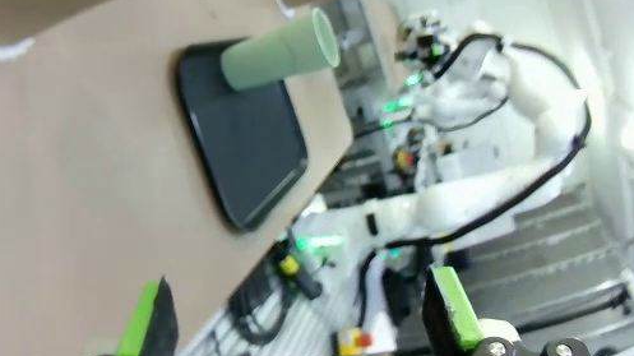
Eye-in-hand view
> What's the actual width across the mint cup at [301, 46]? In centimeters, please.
6.9
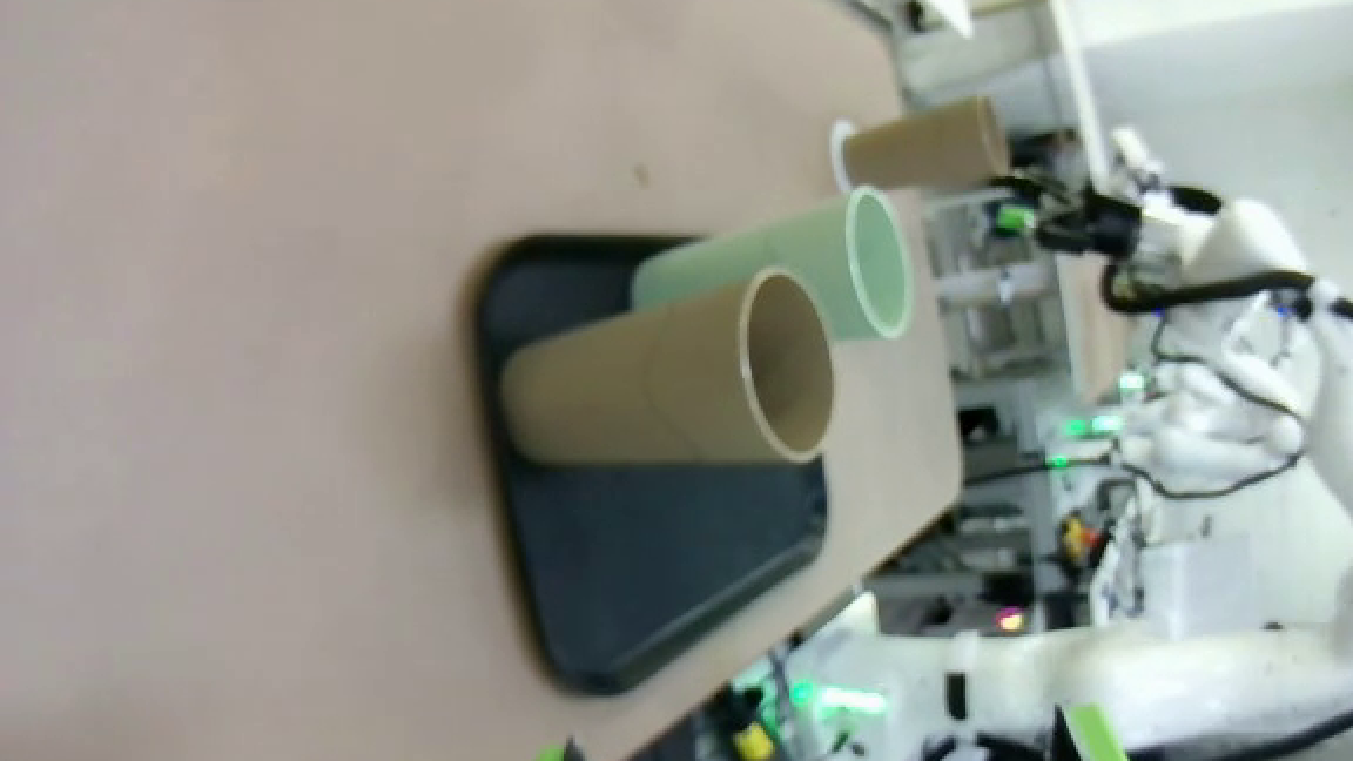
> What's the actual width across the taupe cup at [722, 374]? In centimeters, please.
7.1
